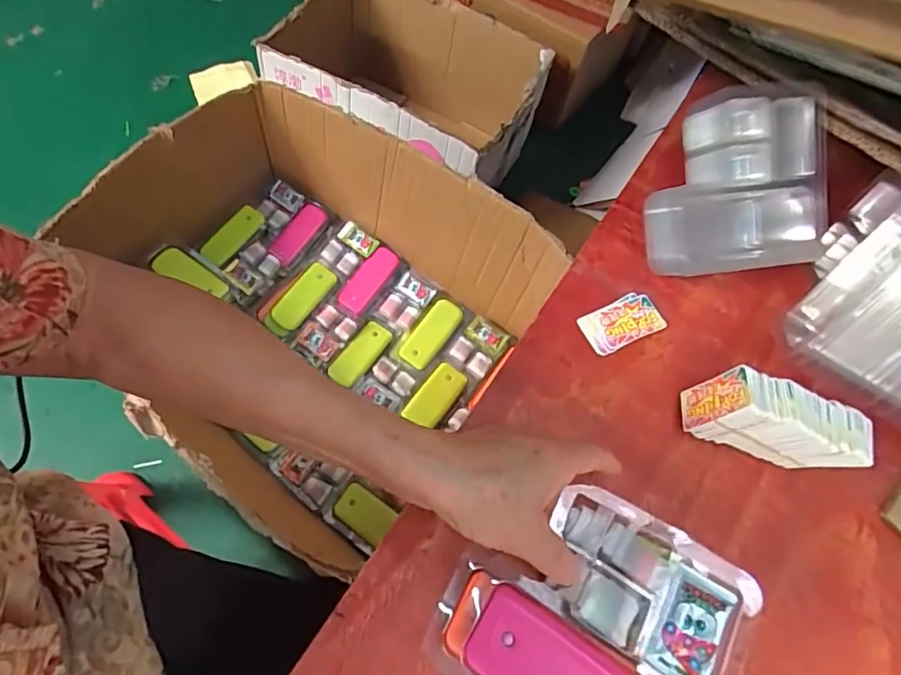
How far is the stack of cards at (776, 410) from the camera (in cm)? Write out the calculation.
Endpoints: (680, 392), (873, 459)
True size ≈ 13.1 cm
Size in pixels = √((873 - 680)² + (459 - 392)²) = 204 px
Focal length ≈ 520 px
Distance from the camera = focal length · true size / size in pixels = 520 · 13.1 / 204 = 33.4 cm
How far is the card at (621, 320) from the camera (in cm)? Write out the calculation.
Endpoints: (587, 341), (655, 306)
True size ≈ 5.7 cm
Size in pixels = √((655 - 587)² + (341 - 306)²) = 76 px
Distance from the camera = focal length · true size / size in pixels = 520 · 5.7 / 76 = 39.0 cm
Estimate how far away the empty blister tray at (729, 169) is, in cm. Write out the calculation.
Endpoints: (736, 85), (736, 271)
True size ≈ 14.2 cm
Size in pixels = 271 - 85 = 186 px
Distance from the camera = focal length · true size / size in pixels = 520 · 14.2 / 186 = 39.7 cm
